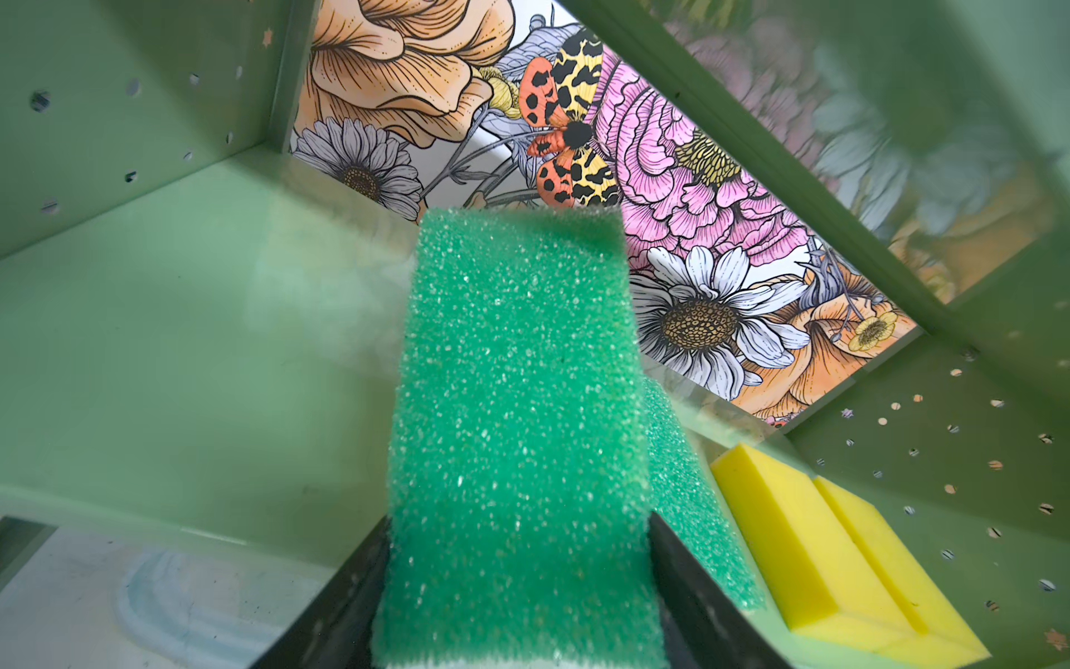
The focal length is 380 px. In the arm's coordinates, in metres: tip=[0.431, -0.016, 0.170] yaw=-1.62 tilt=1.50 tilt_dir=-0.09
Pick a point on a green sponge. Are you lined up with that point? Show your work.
Green sponge: at (529, 328)
Going straight down, the gripper lands at: (518, 540)
Offset right in the image: about -0.018 m (as if seen from straight overhead; perspective puts the point's pixel right of the landing spot)
Offset up in the image: about 0.031 m
Image right, in the arm's axes = (cos(yaw), sin(yaw)) = (cos(-1.62), sin(-1.62)) = (-0.049, -0.999)
Image up, in the arm's axes = (-sin(yaw), cos(yaw)) = (0.999, -0.049)
Move = offset right * image right + offset up * image up = -0.018 * (-0.049, -0.999) + 0.031 * (0.999, -0.049) = (0.032, 0.016) m
Goal = tip + move = (0.431, -0.016) + (0.032, 0.016) = (0.463, 0.000) m
Length of the move = sqrt(0.032^2 + 0.016^2) = 0.036 m
Lined up (within 0.02 m)? 0.036 >= 0.02, so no
